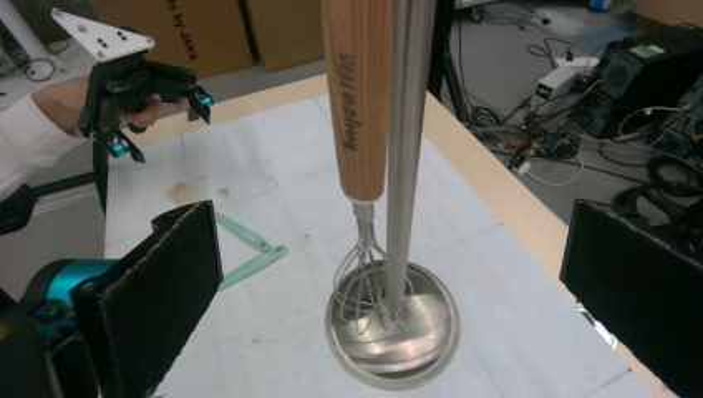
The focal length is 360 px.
For this image, determine the depth of point column 294, row 281. Measure in cm. Digits only.
=> 44.0
What's the range from the camera to point column 184, row 50 in cm? Digits only.
=> 180.7
What's the z-distance of point column 176, row 128 from the camera in cm? Digits only.
=> 65.9
Find the distance between point column 261, row 208 and the camera. Measure in cm. Digits only.
=> 51.8
Pick the farther one: point column 484, row 183 or point column 617, row 113.
=> point column 617, row 113
Where along the depth axis is point column 453, row 150, counting from the camera in cm? Digits only.
=> 59.3
